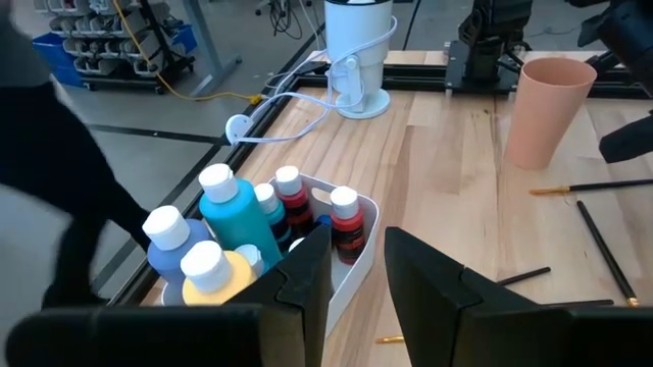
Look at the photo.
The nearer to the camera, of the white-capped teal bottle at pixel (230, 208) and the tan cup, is the white-capped teal bottle.
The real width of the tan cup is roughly seven centimetres.
